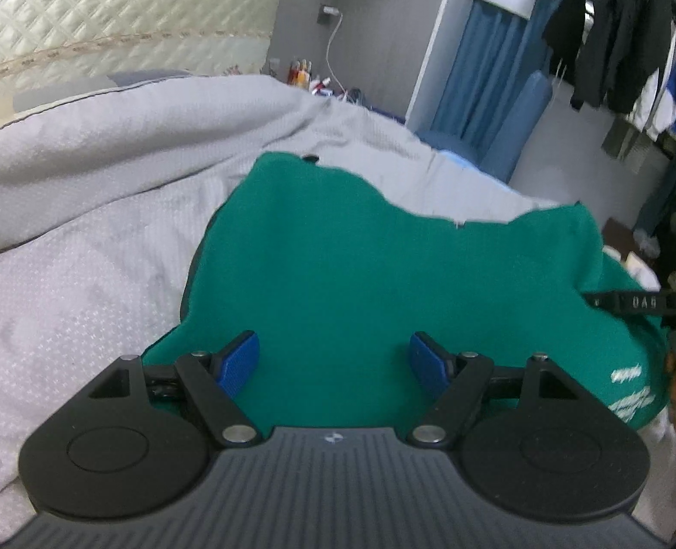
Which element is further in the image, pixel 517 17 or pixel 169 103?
pixel 517 17

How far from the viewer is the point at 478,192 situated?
508 millimetres

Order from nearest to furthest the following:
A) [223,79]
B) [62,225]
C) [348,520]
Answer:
[348,520] < [62,225] < [223,79]

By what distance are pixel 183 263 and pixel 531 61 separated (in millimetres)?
1982

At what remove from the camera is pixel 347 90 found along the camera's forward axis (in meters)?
1.092

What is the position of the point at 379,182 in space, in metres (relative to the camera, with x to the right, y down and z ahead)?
(0.061, -0.134, 0.454)

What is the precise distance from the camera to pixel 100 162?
247mm

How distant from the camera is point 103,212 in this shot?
244 mm

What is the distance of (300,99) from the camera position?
19.69 inches

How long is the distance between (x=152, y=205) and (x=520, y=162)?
2092mm

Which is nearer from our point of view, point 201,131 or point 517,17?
point 201,131

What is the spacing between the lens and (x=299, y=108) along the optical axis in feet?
1.606

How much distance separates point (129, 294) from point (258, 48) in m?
0.906

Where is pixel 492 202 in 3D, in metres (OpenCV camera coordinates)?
(0.266, -0.122, 0.495)

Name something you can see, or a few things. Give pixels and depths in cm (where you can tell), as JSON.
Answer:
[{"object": "rack", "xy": [615, 49]}, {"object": "large green garment", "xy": [357, 268]}, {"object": "grey bedspread", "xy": [99, 233], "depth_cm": 22.1}]

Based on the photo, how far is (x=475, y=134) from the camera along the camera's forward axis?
5.502 feet

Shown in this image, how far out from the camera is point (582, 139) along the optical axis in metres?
1.431

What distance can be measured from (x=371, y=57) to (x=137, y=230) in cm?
119.8
